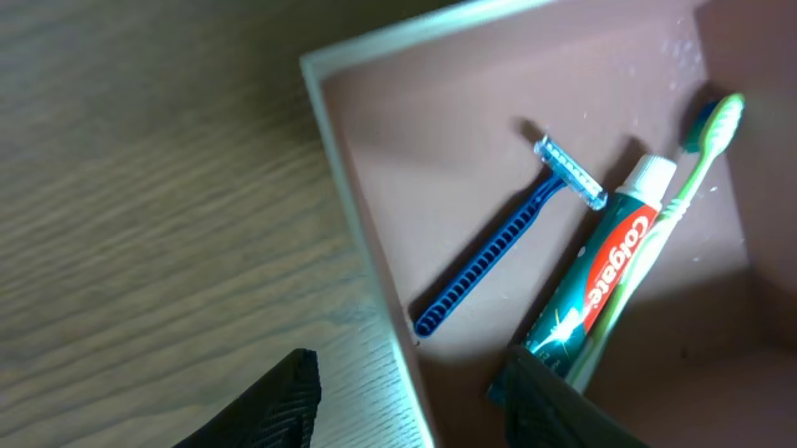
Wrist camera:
Operator: How much should the claw move across and up or down to aim at the container @ [590, 70], in millimeters?
Robot: Right by 96 mm and up by 53 mm.
Operator: Approach-axis distance from fingertips to the container @ [590, 70], please. Report lengths in millimeters.
Robot: About 146 mm.
